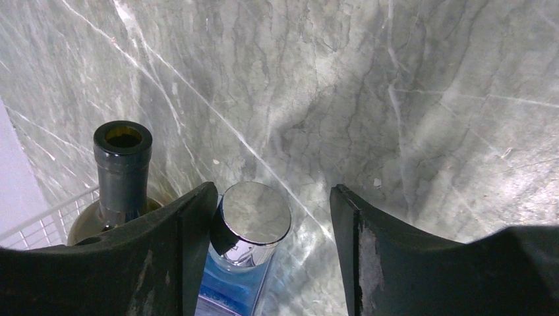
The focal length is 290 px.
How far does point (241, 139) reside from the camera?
173mm

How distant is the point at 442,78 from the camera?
104 mm

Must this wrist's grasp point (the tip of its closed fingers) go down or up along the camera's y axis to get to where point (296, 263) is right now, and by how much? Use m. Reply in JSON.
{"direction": "down", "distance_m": 0.055}

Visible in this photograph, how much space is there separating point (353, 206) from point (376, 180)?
34 mm

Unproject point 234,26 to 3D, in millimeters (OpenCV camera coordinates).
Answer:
(-25, -64, 140)

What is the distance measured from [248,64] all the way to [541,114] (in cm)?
12.1

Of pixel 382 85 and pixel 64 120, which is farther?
pixel 64 120

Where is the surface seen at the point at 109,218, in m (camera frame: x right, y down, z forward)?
(-0.116, 0.041, 0.188)

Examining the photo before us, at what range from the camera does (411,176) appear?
127mm

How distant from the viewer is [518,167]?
0.340 ft

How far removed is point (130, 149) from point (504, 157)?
0.174 metres

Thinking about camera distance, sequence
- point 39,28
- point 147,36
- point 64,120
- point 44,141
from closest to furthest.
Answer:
point 147,36, point 39,28, point 64,120, point 44,141

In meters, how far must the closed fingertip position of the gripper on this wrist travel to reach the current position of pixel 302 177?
0.021

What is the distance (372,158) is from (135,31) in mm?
164

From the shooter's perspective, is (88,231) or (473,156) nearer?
(473,156)

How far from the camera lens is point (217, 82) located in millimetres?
163

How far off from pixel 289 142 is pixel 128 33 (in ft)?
0.430

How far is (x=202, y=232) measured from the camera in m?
0.125

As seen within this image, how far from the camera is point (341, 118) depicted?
13.2cm

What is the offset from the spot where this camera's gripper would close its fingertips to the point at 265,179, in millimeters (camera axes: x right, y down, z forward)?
(-6, -5, 28)

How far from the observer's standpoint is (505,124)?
100 millimetres

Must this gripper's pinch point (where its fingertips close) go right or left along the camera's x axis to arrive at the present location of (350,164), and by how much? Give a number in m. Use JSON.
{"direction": "right", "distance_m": 0.038}

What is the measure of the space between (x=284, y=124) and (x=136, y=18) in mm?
116

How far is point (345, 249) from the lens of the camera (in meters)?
0.118

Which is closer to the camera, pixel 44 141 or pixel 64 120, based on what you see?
pixel 64 120

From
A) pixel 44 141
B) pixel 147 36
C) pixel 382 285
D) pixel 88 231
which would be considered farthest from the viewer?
pixel 44 141

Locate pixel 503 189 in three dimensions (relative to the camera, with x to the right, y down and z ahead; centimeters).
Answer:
(8.5, 1.3, 10.9)
